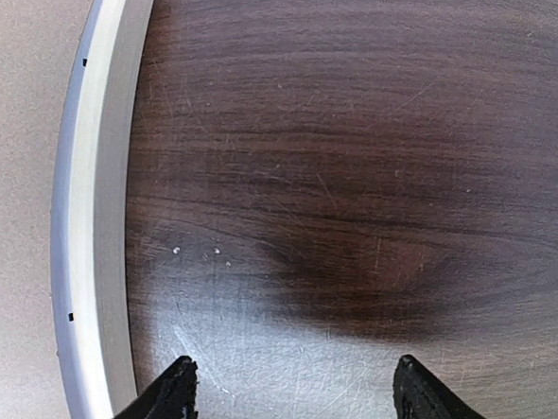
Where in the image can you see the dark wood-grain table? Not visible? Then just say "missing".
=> 361,169
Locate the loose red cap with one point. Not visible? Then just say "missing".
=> missing
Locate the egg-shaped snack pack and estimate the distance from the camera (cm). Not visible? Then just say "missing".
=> missing
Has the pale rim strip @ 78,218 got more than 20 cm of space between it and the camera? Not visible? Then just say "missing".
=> No.
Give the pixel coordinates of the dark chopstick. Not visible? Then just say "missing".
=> missing
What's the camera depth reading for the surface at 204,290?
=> Around 14.8 cm.
